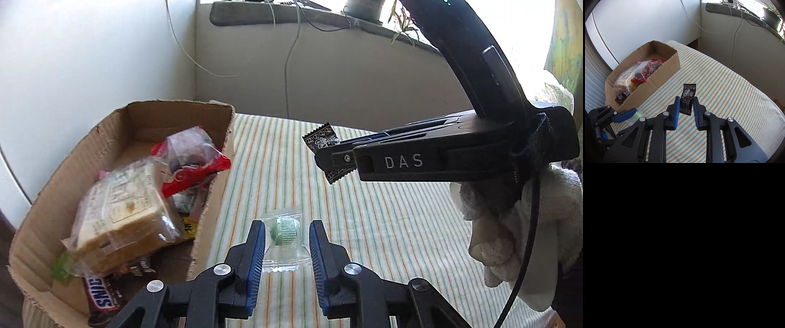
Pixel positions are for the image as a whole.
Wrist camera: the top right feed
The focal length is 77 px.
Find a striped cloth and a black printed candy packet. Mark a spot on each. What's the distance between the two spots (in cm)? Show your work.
Striped cloth: at (728, 95), depth ≈ 17.9 cm
Black printed candy packet: at (688, 99), depth ≈ 11.0 cm
Gap across the image ≈ 11.3 cm
Depth gap = 17.9 - 11.0 = 6.9 cm
Total distance = √(gap across the image² + depth gap²) = √(11.3² + 6.9²) = 13.2 cm
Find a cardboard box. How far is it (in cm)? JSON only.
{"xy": [665, 73], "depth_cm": 19.6}
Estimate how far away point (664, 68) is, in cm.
18.1
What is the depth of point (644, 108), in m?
0.18
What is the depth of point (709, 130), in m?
0.05
